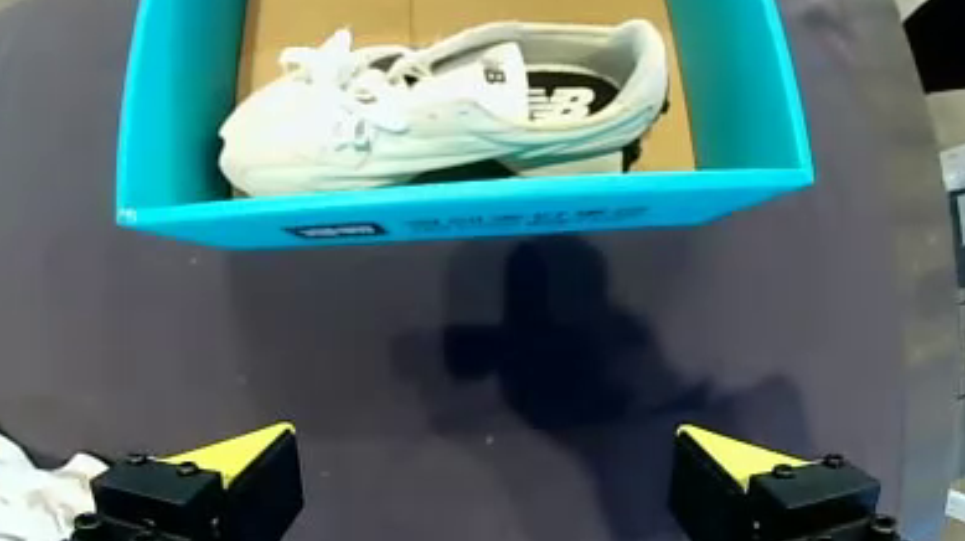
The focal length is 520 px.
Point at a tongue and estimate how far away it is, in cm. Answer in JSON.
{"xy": [489, 80], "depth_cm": 27.7}
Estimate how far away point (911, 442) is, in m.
0.361
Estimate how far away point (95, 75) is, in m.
0.372
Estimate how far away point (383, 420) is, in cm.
35.4
